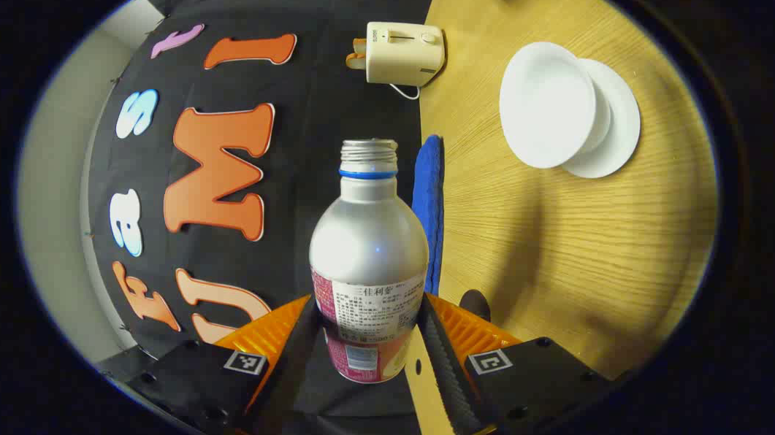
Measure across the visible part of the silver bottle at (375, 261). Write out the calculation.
Actual size ≈ 5.5 cm
Endpoints: (309, 261), (426, 261)
Size in the image = 426 - 309 = 117 px
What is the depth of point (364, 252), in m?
0.094
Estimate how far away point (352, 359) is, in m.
0.113
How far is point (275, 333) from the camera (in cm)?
9.0
